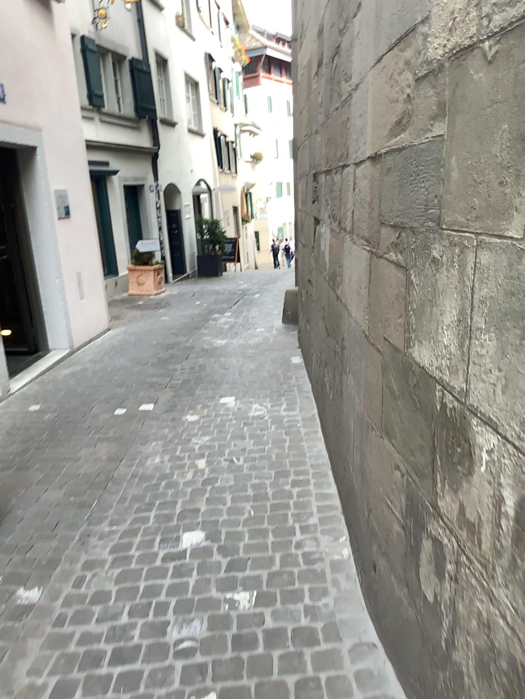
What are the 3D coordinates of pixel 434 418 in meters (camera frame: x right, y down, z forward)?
(0.41, 0.18, 1.39)

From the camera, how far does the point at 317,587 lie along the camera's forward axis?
225 centimetres

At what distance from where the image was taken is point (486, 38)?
1.04 metres

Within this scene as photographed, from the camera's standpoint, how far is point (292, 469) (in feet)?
10.7

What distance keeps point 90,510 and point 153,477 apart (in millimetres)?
418

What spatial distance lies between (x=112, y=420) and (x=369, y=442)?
2641 millimetres

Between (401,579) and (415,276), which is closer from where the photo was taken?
(415,276)

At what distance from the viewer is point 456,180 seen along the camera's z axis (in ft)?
3.90

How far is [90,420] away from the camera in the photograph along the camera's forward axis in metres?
4.18

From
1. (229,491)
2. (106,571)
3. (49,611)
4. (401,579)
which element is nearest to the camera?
(401,579)

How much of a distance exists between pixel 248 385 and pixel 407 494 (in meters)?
3.35

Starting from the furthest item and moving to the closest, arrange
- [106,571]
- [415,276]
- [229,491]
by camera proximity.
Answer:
1. [229,491]
2. [106,571]
3. [415,276]

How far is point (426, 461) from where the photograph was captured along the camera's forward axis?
1.47 m

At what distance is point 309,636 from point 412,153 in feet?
5.25

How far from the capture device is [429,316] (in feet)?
4.58

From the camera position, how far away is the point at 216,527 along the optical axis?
108 inches

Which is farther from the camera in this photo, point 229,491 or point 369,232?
point 229,491

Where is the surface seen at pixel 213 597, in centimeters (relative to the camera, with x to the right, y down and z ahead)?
(-18, 99, 224)

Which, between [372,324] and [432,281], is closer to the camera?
[432,281]

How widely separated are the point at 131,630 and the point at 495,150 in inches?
77.3

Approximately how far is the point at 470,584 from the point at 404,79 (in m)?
1.24

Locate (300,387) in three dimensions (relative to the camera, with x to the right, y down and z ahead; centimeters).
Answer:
(32, 38, 480)

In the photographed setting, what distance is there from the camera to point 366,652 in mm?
1912
